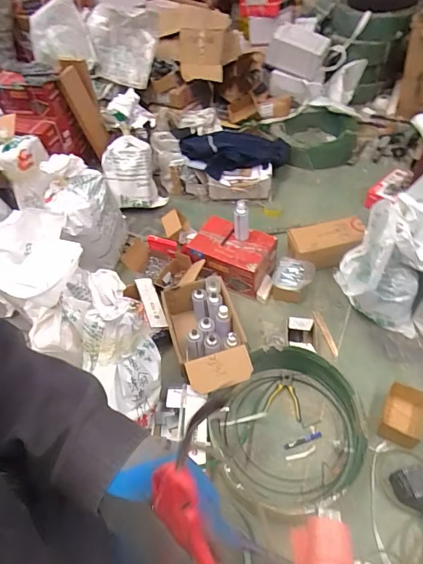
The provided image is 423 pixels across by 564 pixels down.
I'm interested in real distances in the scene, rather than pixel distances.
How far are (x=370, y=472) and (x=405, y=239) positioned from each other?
2.669ft

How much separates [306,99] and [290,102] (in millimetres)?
133

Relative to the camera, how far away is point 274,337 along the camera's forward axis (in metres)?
1.70

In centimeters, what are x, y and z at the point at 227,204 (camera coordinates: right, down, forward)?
(9.2, -43.4, 222.4)

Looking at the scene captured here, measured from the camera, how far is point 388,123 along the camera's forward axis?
253.2 cm

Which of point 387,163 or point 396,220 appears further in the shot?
point 387,163

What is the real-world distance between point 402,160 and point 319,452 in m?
1.78

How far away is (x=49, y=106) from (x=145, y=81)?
2.020 ft

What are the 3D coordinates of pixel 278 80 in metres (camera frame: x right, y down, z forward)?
(0.429, -1.285, 2.541)

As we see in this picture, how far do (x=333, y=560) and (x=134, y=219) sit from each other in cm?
189.8

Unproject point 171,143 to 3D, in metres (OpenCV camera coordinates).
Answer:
(-0.225, -0.774, 2.227)

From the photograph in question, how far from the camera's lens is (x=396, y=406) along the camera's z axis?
4.851ft

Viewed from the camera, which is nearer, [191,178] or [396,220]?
[396,220]

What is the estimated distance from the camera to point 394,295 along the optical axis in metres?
1.61

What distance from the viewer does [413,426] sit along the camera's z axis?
4.767 ft

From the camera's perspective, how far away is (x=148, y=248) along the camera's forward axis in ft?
6.62

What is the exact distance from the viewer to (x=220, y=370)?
144.3 cm

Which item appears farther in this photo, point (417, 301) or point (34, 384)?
point (417, 301)

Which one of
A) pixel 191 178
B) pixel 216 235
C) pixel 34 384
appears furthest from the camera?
pixel 191 178

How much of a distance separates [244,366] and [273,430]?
25.9cm

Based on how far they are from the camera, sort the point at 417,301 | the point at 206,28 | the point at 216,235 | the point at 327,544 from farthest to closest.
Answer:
the point at 206,28
the point at 216,235
the point at 417,301
the point at 327,544

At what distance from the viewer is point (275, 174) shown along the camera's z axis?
7.333ft

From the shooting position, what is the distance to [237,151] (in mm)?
2187
